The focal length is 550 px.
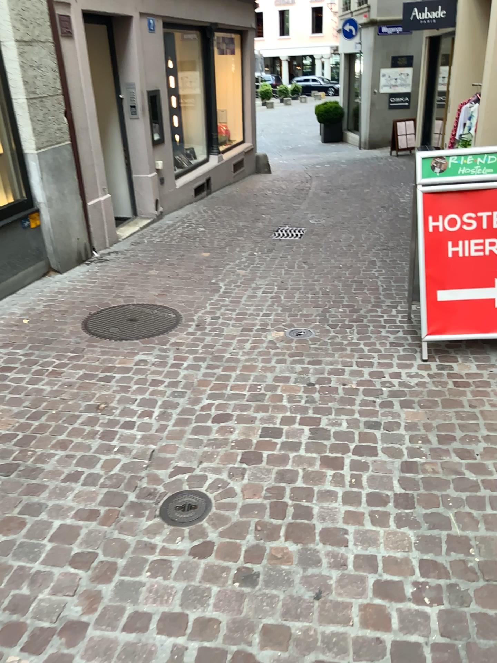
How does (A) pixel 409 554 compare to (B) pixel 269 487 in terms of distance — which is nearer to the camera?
(A) pixel 409 554

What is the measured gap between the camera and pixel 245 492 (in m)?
2.28

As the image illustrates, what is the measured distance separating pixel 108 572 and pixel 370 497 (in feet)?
3.35

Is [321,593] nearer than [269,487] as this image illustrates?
Yes

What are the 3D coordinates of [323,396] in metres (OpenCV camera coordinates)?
(0.41, 0.39, 2.98)

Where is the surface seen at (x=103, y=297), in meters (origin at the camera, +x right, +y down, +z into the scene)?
(-1.22, -0.22, 4.64)

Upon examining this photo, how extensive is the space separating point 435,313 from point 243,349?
1224mm

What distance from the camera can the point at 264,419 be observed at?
2.81 meters

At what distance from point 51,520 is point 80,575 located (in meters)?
0.33

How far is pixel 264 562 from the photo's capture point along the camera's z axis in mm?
1909

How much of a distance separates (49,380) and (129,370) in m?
0.47

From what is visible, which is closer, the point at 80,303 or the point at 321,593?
the point at 321,593

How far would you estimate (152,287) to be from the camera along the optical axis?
4.88m

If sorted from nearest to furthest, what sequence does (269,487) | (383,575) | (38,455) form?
(383,575) → (269,487) → (38,455)

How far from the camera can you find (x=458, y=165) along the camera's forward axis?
321 cm

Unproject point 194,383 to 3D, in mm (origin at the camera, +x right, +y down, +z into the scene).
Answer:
(-312, 346, 3219)

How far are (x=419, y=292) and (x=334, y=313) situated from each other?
861 mm

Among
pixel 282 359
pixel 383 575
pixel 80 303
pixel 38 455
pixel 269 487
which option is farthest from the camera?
pixel 80 303

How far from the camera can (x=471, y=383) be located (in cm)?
298

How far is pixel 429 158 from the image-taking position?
3.45 meters

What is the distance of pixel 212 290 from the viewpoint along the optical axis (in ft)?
15.8

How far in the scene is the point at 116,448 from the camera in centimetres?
262

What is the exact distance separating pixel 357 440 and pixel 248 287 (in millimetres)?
2517
